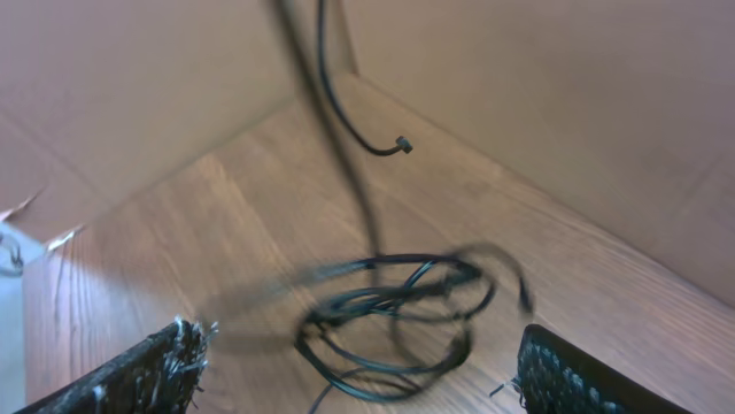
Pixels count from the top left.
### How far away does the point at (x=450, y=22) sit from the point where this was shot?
54.1 cm

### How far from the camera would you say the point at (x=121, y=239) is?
72.0 cm

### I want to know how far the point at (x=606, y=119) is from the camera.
42.6 cm

